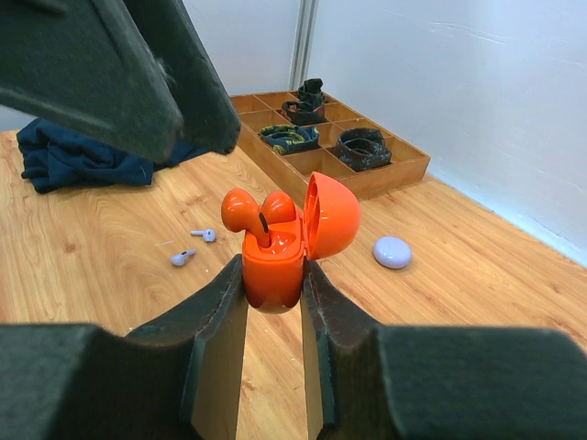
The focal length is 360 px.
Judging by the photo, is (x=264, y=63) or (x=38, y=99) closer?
(x=38, y=99)

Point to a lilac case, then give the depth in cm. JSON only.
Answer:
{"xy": [393, 252], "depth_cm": 45.4}

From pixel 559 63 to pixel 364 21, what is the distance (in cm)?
37.9

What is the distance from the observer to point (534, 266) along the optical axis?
19.70 inches

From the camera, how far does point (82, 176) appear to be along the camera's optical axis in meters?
0.49

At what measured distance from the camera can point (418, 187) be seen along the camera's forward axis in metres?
0.63

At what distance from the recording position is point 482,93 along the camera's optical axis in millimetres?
589

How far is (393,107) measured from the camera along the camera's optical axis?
0.74 m

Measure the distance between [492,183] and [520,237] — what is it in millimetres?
114

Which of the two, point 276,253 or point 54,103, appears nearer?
point 54,103

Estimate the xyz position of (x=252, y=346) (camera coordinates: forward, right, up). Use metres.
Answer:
(0.346, -0.037, -0.125)

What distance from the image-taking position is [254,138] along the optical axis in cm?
60.4

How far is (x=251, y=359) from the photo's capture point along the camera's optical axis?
335 millimetres

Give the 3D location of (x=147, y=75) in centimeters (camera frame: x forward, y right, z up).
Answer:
(7.8, -3.2, 3.1)

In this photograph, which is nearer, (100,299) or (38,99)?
(38,99)

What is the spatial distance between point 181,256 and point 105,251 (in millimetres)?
91

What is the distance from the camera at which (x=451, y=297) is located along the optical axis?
17.01 inches

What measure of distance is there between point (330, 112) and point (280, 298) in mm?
705
